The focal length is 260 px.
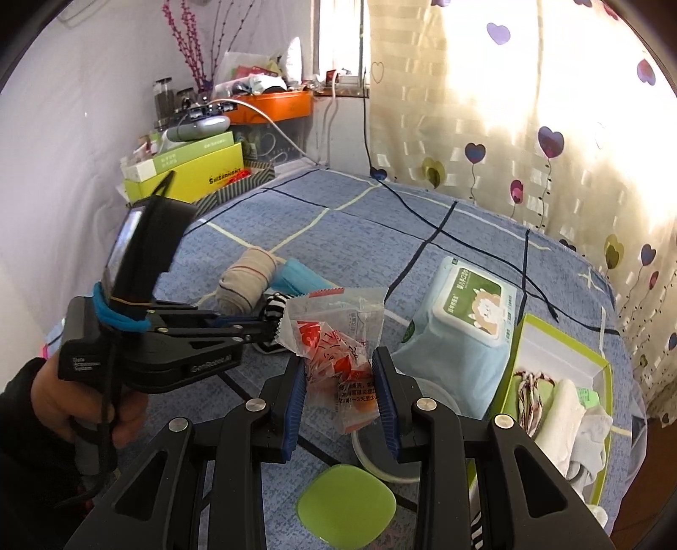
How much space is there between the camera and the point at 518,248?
1.250 ft

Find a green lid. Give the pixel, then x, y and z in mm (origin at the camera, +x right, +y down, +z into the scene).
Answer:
(347, 505), at (5, 114, 101)

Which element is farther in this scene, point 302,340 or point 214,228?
point 214,228

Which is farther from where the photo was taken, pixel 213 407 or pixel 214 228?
pixel 214 228

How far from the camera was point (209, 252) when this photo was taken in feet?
1.150

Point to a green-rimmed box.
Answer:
(558, 380)

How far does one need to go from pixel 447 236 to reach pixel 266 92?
0.547 m

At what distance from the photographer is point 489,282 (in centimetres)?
22.4

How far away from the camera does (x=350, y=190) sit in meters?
0.507

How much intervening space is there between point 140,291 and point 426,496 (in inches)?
5.54

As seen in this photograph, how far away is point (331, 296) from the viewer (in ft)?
0.405

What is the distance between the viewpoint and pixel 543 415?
0.139 m

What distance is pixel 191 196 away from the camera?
1.571 ft

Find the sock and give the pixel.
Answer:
(275,311)

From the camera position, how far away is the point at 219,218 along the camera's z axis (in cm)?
41.8

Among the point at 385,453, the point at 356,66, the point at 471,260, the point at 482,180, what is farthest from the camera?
the point at 356,66

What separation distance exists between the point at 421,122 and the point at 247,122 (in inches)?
16.22

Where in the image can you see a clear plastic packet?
(338, 338)

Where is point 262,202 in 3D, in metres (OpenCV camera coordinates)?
(-0.139, -0.157, 0.452)

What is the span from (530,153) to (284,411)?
57.9 centimetres

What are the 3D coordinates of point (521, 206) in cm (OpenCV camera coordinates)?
(38.1, -16.8, 42.2)
